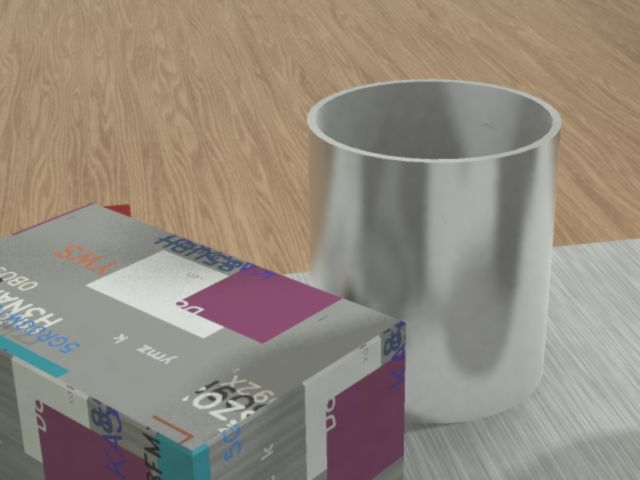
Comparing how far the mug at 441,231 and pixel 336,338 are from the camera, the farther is the mug at 441,231.
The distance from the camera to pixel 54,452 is 28 cm.
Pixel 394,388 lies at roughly 30 cm from the camera.
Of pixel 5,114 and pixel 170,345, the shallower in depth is pixel 170,345.
